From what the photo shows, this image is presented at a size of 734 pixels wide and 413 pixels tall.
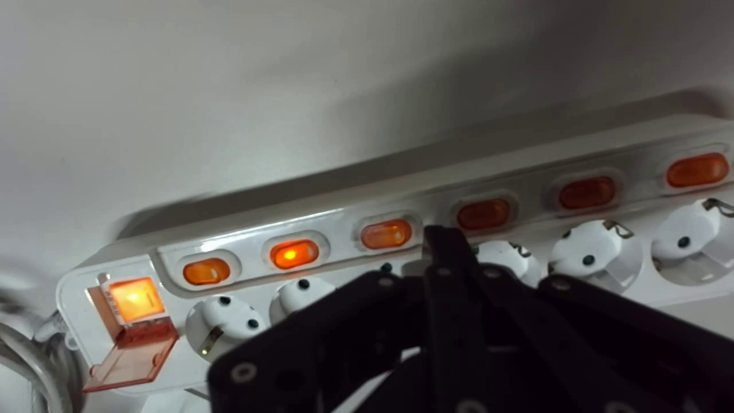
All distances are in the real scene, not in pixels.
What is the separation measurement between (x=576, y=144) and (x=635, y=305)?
0.302 ft

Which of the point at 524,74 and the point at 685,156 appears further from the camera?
the point at 524,74

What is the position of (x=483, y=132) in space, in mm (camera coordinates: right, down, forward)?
(54, -36, 200)

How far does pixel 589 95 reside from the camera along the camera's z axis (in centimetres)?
19.3

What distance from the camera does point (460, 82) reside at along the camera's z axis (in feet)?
0.634

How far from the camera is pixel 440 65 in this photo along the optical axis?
19.1 centimetres

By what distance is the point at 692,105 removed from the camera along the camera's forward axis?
0.194 metres

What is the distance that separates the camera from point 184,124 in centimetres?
20.4

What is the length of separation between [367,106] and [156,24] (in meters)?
0.101

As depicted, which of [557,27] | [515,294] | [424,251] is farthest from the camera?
[557,27]

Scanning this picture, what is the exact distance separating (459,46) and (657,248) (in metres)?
0.126

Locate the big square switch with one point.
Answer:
(136,299)

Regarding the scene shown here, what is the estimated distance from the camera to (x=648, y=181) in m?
0.169

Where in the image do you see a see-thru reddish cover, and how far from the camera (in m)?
(135, 358), 0.192 m

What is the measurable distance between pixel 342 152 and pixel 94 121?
12.2 centimetres

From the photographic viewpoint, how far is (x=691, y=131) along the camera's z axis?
164mm

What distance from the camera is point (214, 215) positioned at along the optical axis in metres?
0.220

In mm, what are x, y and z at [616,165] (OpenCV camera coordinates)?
(98, -17, 168)

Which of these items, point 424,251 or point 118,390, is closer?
point 424,251
